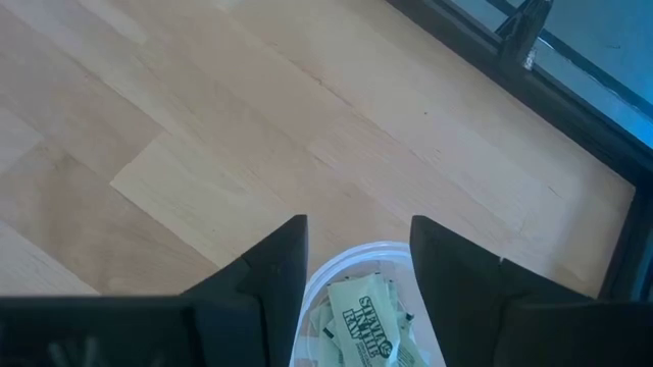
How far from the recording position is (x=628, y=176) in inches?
10.79

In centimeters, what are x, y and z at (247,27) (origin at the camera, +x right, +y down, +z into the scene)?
(-5.8, -11.8, 24.6)

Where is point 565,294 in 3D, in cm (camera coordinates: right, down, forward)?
(4.5, 2.0, 6.1)

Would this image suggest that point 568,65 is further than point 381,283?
Yes

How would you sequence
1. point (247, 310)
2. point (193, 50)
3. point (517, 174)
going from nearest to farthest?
point (247, 310)
point (193, 50)
point (517, 174)

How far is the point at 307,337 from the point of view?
19.3cm

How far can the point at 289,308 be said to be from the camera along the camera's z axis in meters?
0.084

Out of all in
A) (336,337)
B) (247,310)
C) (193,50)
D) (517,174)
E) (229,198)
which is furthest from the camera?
(517,174)

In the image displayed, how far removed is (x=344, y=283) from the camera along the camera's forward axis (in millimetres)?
186

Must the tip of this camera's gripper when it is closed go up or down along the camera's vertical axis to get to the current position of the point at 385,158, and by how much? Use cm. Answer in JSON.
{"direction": "up", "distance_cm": 3.7}

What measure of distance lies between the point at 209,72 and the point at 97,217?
0.386 feet

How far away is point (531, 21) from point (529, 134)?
8.8cm

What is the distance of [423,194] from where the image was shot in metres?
0.237

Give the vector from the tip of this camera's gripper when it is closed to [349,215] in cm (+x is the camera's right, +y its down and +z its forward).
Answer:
(0.5, 0.2, 11.4)

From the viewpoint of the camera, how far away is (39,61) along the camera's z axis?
0.211 meters

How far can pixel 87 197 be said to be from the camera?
19.6cm

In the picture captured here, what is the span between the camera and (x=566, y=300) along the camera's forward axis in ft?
0.197

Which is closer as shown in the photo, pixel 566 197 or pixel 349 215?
pixel 349 215

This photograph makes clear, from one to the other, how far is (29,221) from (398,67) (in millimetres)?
264

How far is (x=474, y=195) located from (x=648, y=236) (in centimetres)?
13.5

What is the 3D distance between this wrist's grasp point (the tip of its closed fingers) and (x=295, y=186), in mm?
118

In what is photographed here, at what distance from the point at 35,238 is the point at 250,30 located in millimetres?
191

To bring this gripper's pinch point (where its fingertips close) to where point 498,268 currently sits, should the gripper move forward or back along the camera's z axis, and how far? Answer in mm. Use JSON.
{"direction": "back", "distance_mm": 38}

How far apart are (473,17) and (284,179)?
206 mm

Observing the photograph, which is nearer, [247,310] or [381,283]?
[247,310]

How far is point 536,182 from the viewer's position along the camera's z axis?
0.258m

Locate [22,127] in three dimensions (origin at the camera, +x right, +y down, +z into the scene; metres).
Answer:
(-0.183, -0.034, 0.199)
